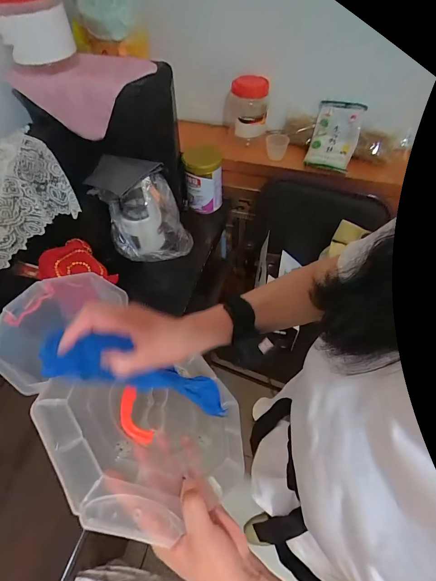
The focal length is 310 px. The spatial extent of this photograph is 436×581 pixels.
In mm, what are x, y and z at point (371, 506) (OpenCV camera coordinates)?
(118, 166, 236)

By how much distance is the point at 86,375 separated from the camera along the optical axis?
0.33m

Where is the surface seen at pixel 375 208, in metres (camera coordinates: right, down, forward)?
(0.547, -0.285, 1.062)

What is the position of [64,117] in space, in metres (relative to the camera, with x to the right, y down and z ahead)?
(-0.420, -0.474, 0.838)

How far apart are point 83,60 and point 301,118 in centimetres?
76.4

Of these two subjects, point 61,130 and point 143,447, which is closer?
point 143,447

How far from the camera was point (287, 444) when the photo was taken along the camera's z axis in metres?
0.43

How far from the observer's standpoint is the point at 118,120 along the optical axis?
2.775 feet

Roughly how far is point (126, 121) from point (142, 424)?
2.701 feet

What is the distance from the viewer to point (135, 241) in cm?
93.2

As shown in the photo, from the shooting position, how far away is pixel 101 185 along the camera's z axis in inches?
32.46

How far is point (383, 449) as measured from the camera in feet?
0.80

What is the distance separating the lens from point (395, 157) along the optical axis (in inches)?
39.97

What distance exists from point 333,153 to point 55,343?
1.04 meters

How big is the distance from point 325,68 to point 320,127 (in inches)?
7.39

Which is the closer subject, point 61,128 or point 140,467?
point 140,467

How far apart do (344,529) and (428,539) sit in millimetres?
65

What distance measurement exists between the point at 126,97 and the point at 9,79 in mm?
310

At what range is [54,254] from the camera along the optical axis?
91.0 centimetres

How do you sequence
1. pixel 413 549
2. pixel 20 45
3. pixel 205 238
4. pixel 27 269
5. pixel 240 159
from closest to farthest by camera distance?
pixel 413 549 → pixel 20 45 → pixel 27 269 → pixel 240 159 → pixel 205 238

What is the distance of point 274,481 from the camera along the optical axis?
42.9cm

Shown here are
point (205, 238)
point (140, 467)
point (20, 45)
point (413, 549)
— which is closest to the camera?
point (413, 549)

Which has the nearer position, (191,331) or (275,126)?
(191,331)
